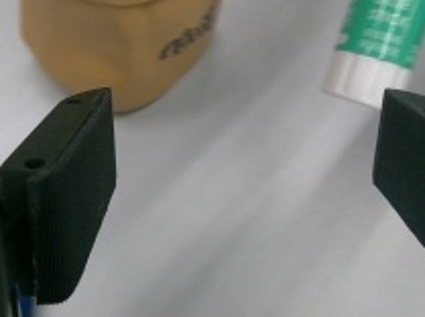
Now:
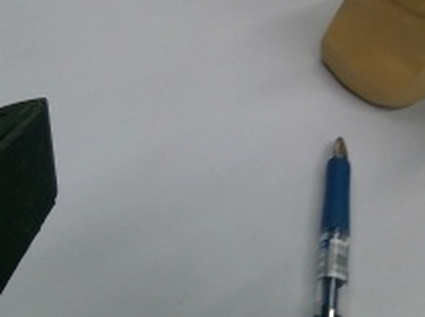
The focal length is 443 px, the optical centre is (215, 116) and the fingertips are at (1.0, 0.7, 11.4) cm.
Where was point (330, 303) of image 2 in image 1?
out of view
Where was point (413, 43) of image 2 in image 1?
[103, 37]
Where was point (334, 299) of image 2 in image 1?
out of view
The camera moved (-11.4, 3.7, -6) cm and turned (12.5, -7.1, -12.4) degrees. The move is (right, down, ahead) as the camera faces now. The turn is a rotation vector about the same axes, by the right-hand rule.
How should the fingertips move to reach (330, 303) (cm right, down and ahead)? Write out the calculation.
In image 1: out of view, so can't triangulate
Depth by eye ~ 16.2 cm
Right of the camera = (x - centre x) * depth / focal length = (330 - 215) * 16.2 / 443 = 4.2 cm
Down from the camera = (y - centre y) * depth / focal length = (303 - 116) * 16.2 / 443 = 6.8 cm
Offset = (right, down, depth) - fingertips = (4.2, 6.8, 16.2) - (1.0, 0.7, 11.4) = (3.2, 6.1, 4.8) cm
Would the fingertips close on that exact spot? no
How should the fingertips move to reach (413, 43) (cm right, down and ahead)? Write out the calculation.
In image 1: (103, 37)
Lens distortion: small
Corrected for the turn = (103, 37) rotated by (-12.5, 7.1, 12.4) degrees = (170, 119)
Shift in x = 170 - 413 = -243 px
Pixels from centre = 170 - 215 = -45 px
Depth = (focal length * move right - pixels from centre * move ahead) / shift = (443 * (-11.4) - (-45) * (-6)) / (-243) = (-5050.2 - 270) / (-243) = -5320.2 / (-243) = 21.9 cm
Right of the camera = (x - centre x) * depth / focal length = (413 - 215) * 21.9 / 443 = 9.8 cm
Down from the camera = (y - centre y) * depth / focal length = (43 - 116) * 21.9 / 443 = -3.6 cm
Offset = (right, down, depth) - fingertips = (9.8, -3.6, 21.9) - (1.0, 0.7, 11.4) = (8.8, -4.3, 10.5) cm
Would the fingertips close on that exact spot? no
